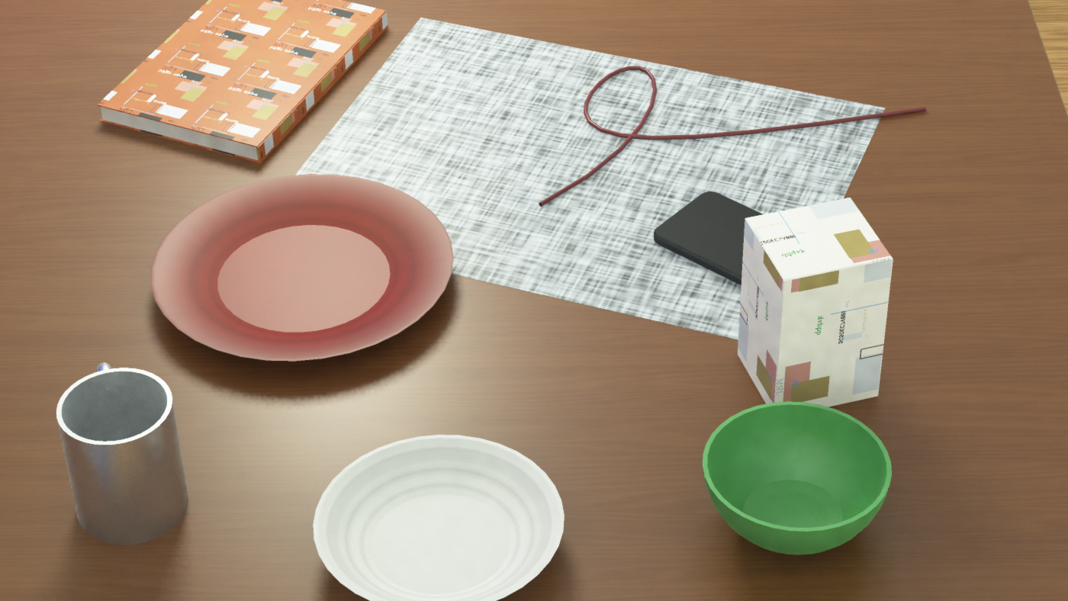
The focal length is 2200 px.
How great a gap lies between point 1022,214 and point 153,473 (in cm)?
69.5

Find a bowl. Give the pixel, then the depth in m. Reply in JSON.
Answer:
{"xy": [796, 476], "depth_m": 1.440}

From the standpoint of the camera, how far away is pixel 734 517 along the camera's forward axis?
53.56 inches

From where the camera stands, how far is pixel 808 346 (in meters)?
1.46

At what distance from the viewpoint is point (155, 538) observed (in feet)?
4.64

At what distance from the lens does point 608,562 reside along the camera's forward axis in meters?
1.39

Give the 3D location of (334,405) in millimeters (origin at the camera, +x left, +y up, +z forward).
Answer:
(137, -72, 1512)

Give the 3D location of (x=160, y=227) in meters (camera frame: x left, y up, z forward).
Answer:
(0.284, 0.055, 1.673)

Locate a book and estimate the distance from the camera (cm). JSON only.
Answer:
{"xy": [243, 72], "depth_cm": 180.8}

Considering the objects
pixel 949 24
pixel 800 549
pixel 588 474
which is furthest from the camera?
pixel 949 24

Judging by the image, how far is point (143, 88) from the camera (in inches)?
70.59

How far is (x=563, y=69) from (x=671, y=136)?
0.442ft

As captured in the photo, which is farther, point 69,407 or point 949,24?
point 949,24

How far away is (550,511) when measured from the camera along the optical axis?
4.590ft

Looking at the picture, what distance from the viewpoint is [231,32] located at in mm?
1857

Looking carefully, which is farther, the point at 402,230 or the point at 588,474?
the point at 402,230

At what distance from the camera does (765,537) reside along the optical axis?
4.445 feet

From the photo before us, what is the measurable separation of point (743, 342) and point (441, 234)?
251 millimetres

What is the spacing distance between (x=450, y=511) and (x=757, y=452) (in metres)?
0.20
